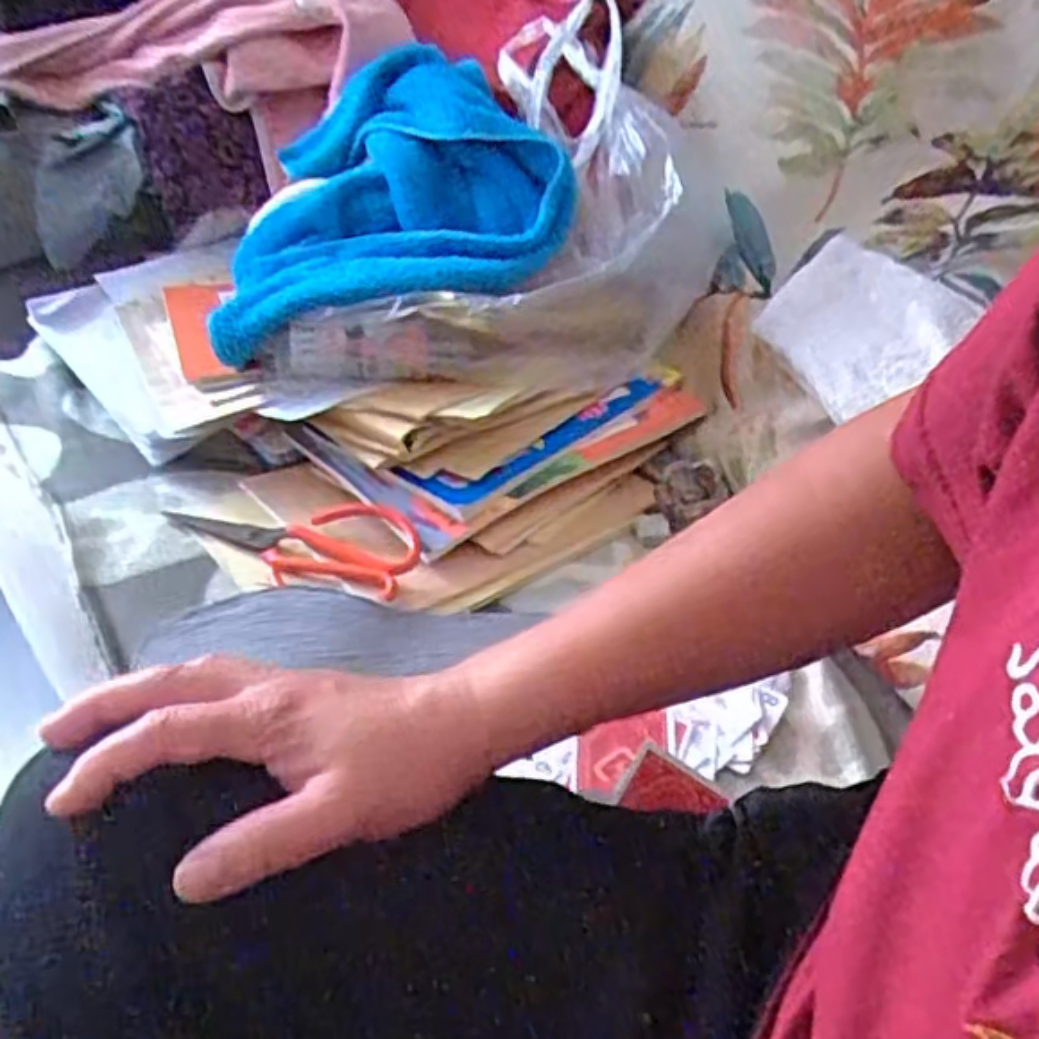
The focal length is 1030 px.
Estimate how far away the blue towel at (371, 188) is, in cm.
75.0
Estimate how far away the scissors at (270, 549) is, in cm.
65.5
